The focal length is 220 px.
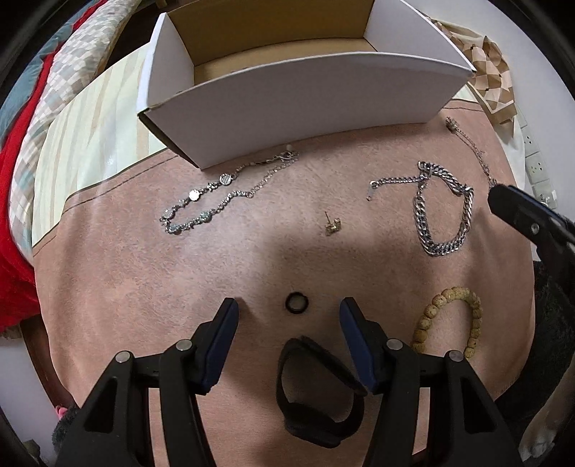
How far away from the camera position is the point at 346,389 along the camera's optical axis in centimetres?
12.2

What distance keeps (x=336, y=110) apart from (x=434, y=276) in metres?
0.125

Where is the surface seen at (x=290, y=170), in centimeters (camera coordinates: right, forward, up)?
(0.1, 13.3, 4.6)

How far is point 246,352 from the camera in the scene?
12.7 centimetres

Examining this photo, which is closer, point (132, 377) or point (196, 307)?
point (132, 377)

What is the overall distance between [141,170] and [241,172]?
8.4cm

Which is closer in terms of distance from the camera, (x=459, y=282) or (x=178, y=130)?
(x=178, y=130)

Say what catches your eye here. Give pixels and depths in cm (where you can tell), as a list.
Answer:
- fine silver bracelet (212,200)
- black band (316,391)
- pink mat (125,287): 13.0 cm
- wooden bead bracelet (449,323)
- small black ring (297,303)
- gold earring (331,226): 13.0 cm

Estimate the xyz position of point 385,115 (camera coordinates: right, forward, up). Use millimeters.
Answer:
(65, 120, 86)

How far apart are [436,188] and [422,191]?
14 millimetres

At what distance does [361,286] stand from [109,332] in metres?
0.200

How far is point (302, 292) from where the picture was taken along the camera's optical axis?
12.9cm

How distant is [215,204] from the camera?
133 mm

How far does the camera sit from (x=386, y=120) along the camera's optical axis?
128 millimetres

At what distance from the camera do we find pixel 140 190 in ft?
0.441

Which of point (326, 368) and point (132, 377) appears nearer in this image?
point (132, 377)

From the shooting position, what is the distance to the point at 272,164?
0.134m

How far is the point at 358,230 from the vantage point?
13.0cm
